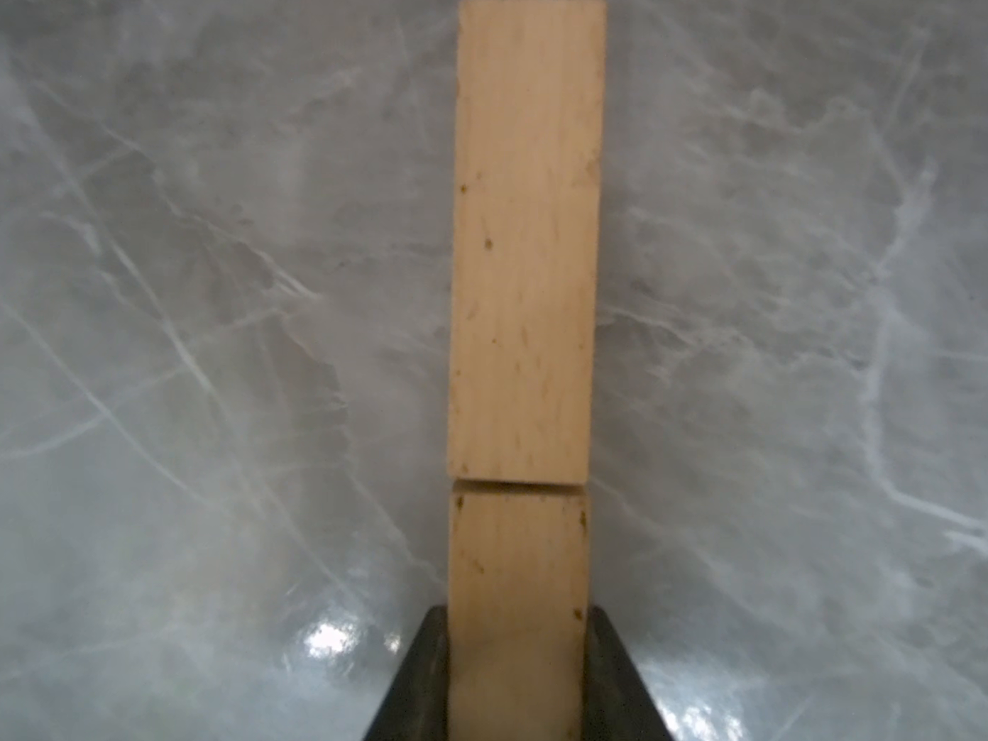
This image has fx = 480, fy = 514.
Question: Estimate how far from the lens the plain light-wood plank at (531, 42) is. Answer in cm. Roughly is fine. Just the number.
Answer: 8

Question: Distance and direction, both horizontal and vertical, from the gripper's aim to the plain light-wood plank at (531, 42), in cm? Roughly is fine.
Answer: 0 right, 10 up

